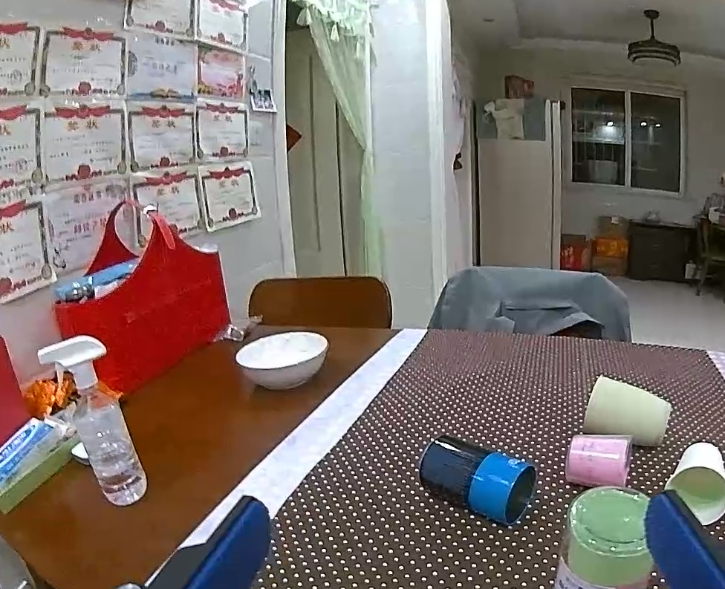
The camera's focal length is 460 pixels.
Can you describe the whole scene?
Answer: A wooden table, partly covered by a brown polka-dot cloth, holds a bowl, a spray bottle, a red bag and several cylindrical containers. Rows of certificates hang on the wall to the left, and two chairs stand at the far side of the table. Behind them are a doorway with a pale green curtain, a tall fridge and a window that looks dark outside.
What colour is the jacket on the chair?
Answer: The jacket draped over the chair is grey.
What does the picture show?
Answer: It shows a dining table with a bowl, a spray bottle, a red bag and several cups or containers on it, in a home.
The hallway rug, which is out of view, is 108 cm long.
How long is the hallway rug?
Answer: The hallway rug is 108 cm long.
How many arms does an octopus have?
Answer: Eight arms
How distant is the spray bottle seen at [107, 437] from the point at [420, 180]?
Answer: roughly 2.27 metres
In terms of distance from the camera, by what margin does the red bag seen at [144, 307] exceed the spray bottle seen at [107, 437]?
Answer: roughly 0.40 metres
